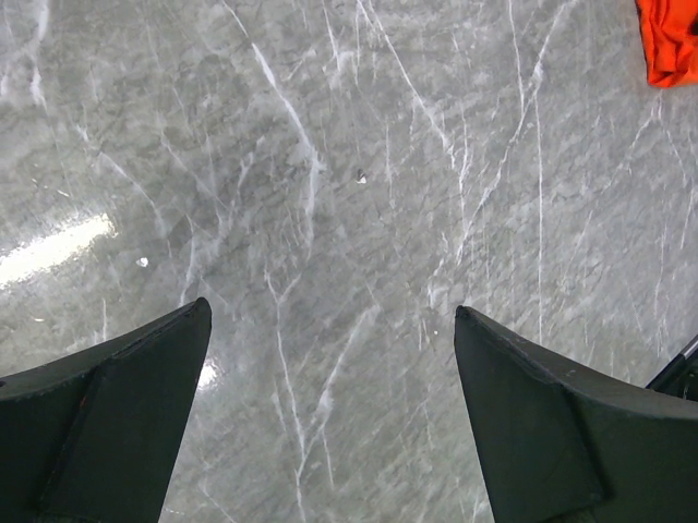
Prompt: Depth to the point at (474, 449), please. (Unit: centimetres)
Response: 43.6 cm.

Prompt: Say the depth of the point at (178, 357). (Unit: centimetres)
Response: 12.2 cm.

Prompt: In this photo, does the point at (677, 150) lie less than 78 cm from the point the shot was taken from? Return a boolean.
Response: True

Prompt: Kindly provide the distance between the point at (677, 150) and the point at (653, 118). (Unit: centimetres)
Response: 6.7 cm.

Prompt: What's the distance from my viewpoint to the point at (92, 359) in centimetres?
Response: 9.2 cm.

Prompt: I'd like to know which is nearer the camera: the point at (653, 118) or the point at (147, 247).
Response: The point at (147, 247).

